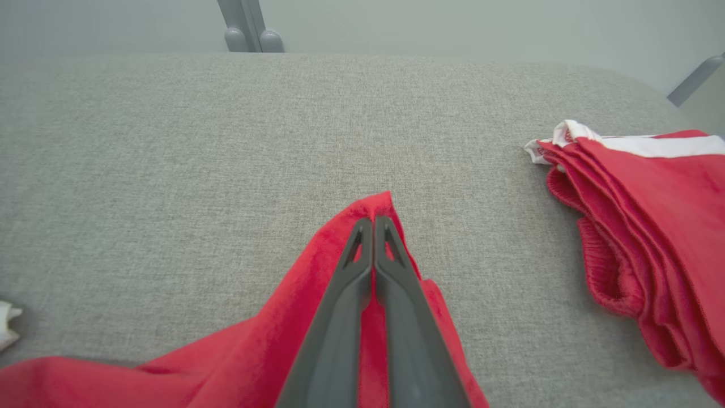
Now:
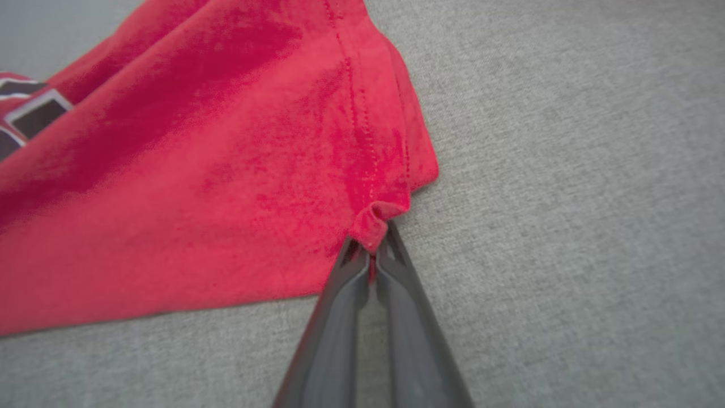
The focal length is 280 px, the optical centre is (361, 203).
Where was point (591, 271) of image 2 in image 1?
out of view
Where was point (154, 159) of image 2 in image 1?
out of view
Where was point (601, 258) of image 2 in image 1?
out of view
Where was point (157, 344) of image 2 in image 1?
out of view
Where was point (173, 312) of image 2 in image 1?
out of view
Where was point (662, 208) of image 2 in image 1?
out of view
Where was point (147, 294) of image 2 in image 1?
out of view
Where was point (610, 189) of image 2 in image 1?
out of view
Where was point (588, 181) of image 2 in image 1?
out of view
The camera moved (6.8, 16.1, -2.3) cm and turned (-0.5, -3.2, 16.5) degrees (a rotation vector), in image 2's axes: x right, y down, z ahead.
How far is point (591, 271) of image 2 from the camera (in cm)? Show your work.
Match in image 1: out of view, so can't triangulate
Estimated depth ≈ 8.5 cm
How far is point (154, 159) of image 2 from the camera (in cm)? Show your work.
Match in image 1: out of view, so can't triangulate
Estimated depth ≈ 11.0 cm
